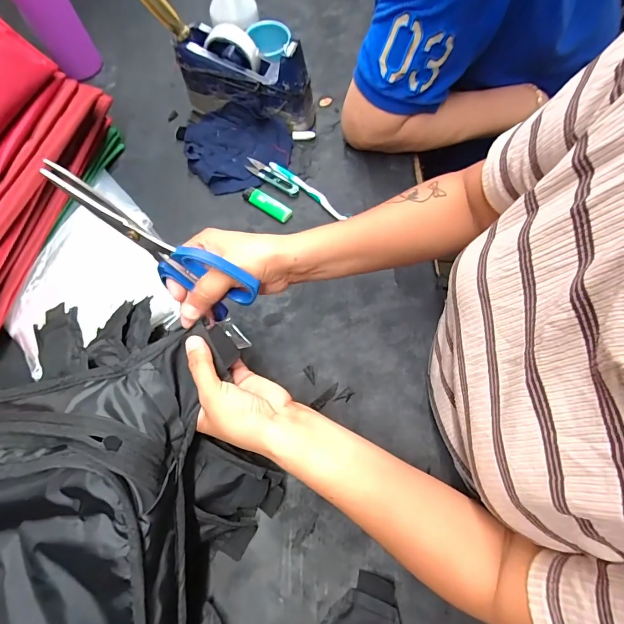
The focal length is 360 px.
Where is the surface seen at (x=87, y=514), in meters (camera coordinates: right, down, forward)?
(-0.166, 0.149, 0.267)

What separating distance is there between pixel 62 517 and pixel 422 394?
36.0 centimetres

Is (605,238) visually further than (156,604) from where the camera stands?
No

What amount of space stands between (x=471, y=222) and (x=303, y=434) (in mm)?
245

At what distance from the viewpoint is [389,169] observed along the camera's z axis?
0.56 meters

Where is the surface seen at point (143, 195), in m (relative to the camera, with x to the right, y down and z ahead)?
(-0.261, -0.180, 0.560)

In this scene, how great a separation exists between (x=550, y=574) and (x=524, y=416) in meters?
0.10

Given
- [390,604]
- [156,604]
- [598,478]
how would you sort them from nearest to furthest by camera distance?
[598,478] < [156,604] < [390,604]

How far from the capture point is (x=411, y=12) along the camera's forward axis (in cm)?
39.6

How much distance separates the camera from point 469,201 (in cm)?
34.1

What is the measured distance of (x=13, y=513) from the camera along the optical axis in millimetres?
268

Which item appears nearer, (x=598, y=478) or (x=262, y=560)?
(x=598, y=478)

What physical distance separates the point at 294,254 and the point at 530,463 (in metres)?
0.23

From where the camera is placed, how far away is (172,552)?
29.8cm

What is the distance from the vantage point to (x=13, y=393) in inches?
12.44

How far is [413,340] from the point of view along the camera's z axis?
45.5 cm

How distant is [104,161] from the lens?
1.859ft

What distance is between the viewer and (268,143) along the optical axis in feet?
1.91

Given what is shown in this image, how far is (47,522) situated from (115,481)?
2.61 inches

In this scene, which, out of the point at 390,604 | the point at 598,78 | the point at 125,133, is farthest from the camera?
the point at 125,133

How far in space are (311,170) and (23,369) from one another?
0.47 meters

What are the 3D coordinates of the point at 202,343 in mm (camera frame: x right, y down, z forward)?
(-92, 27, 306)

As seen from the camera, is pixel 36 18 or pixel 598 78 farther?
pixel 36 18
